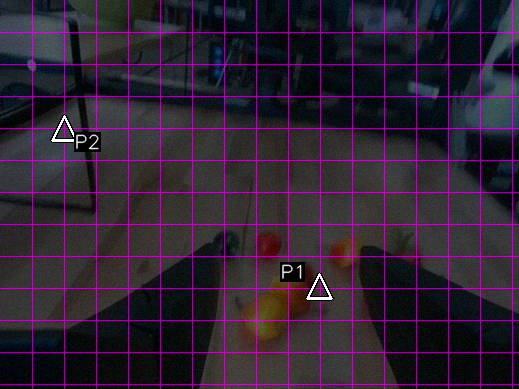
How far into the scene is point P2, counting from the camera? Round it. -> 0.50 m
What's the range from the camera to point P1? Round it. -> 0.31 m
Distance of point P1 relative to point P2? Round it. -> 0.42 m
